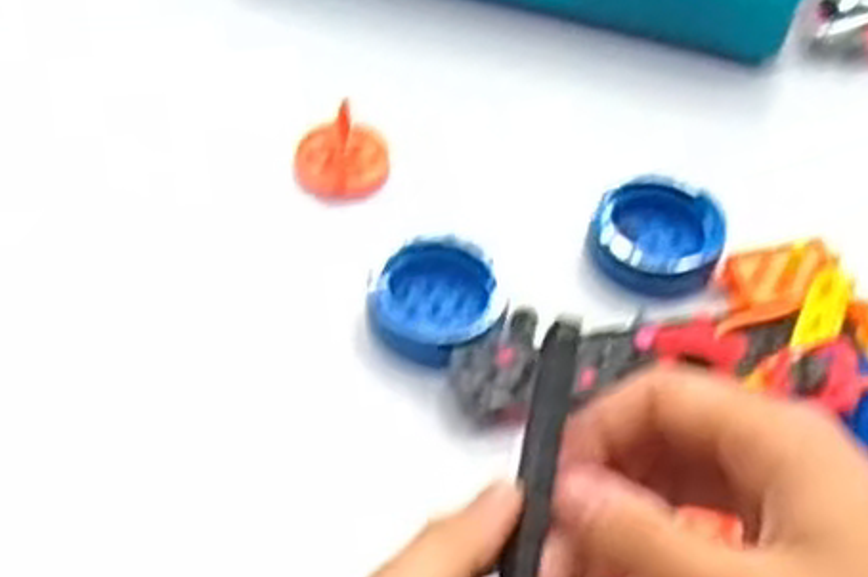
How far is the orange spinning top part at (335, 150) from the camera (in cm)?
52.4
